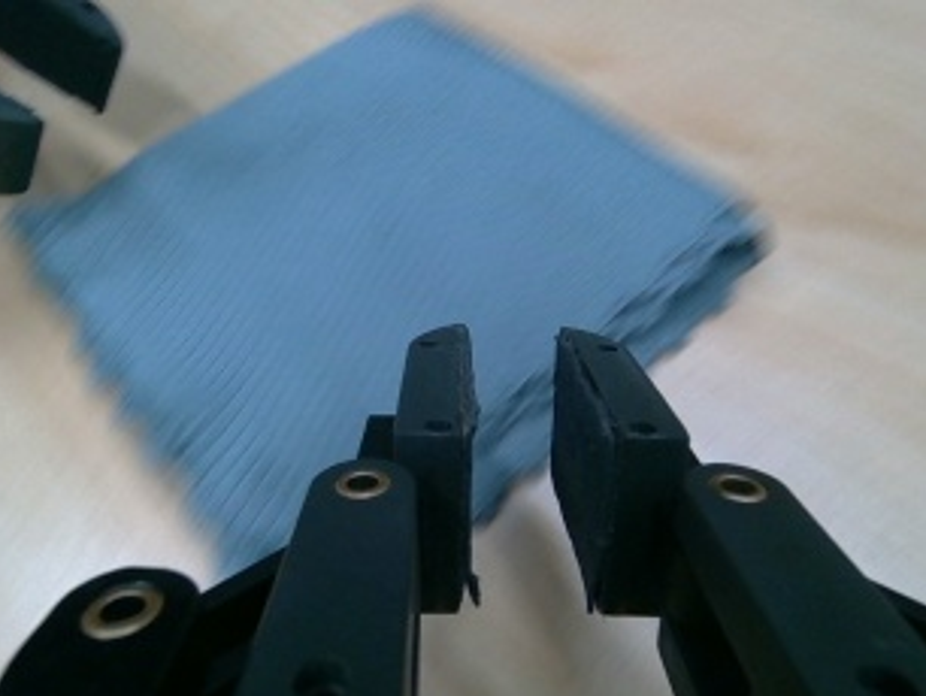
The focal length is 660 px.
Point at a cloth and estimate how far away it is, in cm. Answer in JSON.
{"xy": [403, 195], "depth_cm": 16.5}
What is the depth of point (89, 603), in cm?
5.8
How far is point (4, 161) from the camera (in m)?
0.134
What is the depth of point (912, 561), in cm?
11.4
